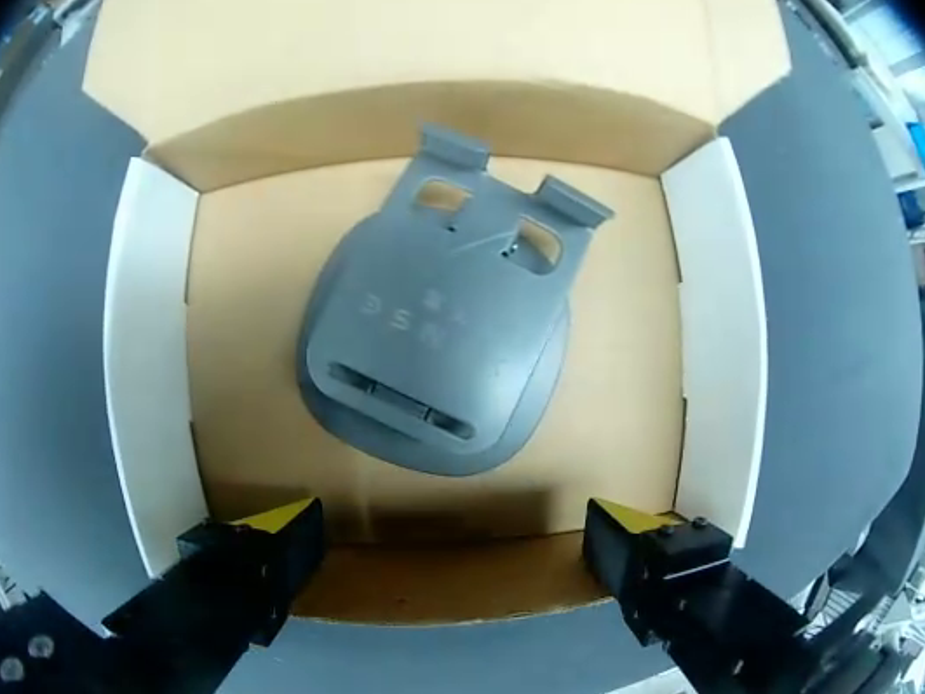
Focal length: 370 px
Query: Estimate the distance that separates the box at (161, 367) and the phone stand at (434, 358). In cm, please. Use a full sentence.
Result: In the real scene, the box and the phone stand are separated by 9.6 centimeters, point to point.
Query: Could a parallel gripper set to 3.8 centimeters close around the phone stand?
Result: No
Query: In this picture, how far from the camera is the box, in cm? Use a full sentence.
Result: From the viewpoint of this photo, the box is 9.7 centimeters away.
